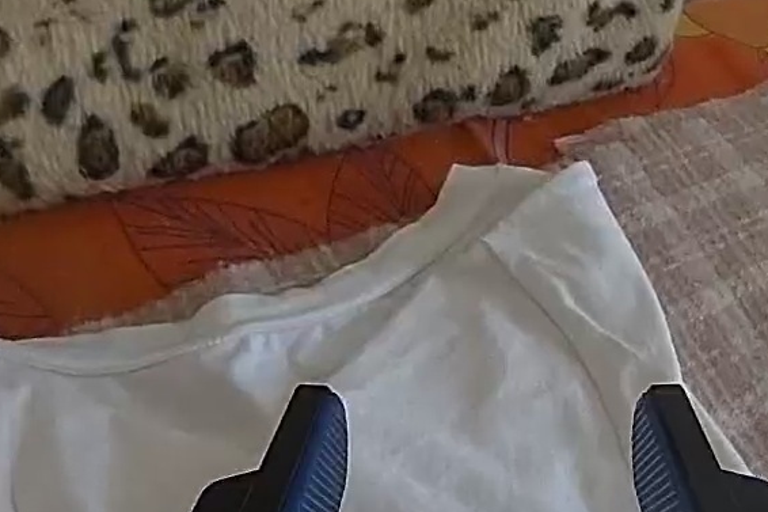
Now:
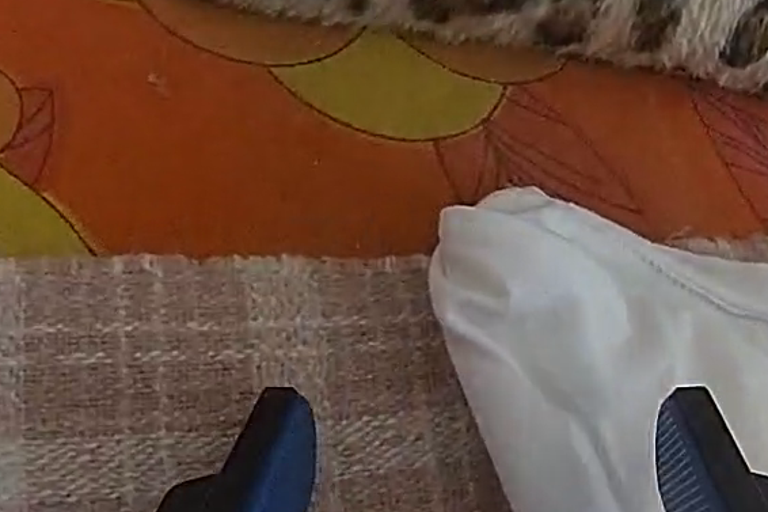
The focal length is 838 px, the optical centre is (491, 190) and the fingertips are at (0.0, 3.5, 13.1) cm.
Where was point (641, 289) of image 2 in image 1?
out of view
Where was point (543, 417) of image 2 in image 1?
out of view
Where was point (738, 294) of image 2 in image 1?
[83, 359]
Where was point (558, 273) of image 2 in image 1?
out of view
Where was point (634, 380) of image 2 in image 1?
out of view
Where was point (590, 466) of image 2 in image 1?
out of view
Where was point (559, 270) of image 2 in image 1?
out of view
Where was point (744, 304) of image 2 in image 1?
[86, 366]
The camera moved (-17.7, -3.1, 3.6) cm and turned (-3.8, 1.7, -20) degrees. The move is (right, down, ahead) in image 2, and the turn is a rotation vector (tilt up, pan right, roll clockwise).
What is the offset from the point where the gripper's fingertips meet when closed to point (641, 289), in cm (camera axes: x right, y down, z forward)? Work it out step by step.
Same point in image 1: out of view, so can't triangulate
Estimated depth ≈ 15.0 cm
Right of the camera = (x - centre x) × depth / focal length = (641 - 491) × 15.0 / 838 = 2.7 cm
Down from the camera = (y - centre y) × depth / focal length = (289 - 190) × 15.0 / 838 = 1.8 cm
From the fingertips = (right, down, depth) - fingertips = (2.7, 1.8, 15.0) - (0.0, 3.5, 13.1) = (2.7, -1.7, 1.9) cm
Between the fingers? no
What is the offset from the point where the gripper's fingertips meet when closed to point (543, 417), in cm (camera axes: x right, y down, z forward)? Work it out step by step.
Same point in image 1: out of view, so can't triangulate
Estimated depth ≈ 12.3 cm
Right of the camera = (x - centre x) × depth / focal length = (543 - 491) × 12.3 / 838 = 0.8 cm
Down from the camera = (y - centre y) × depth / focal length = (417 - 190) × 12.3 / 838 = 3.3 cm
From the fingertips = (right, down, depth) - fingertips = (0.8, 3.3, 12.3) - (0.0, 3.5, 13.1) = (0.8, -0.2, -0.8) cm
Between the fingers? yes
